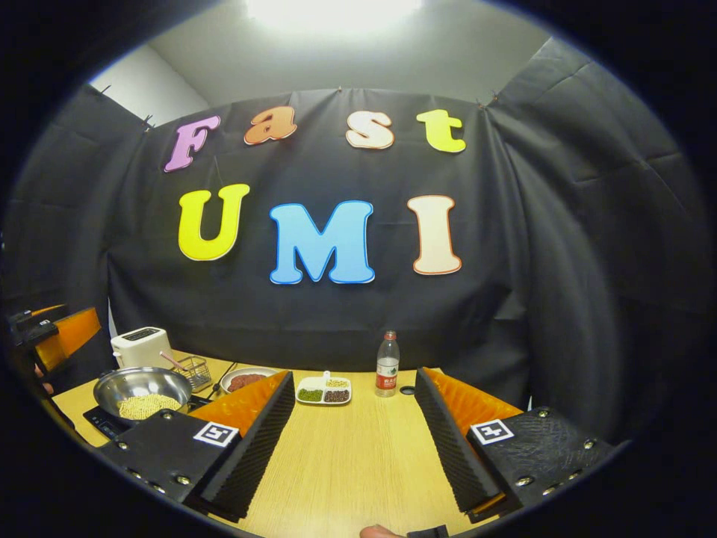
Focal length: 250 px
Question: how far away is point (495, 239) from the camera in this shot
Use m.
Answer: ~0.745 meters

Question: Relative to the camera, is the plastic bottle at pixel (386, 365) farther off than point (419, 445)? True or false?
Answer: true

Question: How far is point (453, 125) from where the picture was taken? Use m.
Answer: ~0.777 meters

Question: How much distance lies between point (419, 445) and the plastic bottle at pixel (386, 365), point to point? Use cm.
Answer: ~26.9 centimeters

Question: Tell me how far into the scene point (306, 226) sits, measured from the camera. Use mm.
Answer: ~780 millimeters

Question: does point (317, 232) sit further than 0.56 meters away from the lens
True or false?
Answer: true

